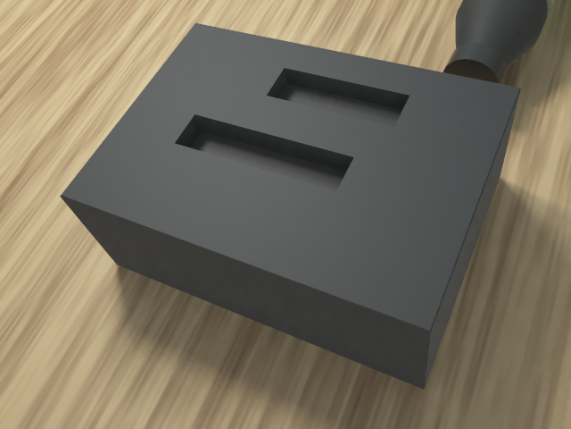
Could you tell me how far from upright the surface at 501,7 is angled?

69°

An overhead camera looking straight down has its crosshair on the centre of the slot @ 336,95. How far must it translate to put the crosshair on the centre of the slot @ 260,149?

44mm

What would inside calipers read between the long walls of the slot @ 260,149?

18mm

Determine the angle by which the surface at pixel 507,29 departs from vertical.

53°

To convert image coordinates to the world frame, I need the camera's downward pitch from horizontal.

55°

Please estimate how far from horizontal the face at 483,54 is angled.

14°

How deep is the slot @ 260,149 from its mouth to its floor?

12mm

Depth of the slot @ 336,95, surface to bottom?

10mm

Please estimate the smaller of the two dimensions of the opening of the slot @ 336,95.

19mm

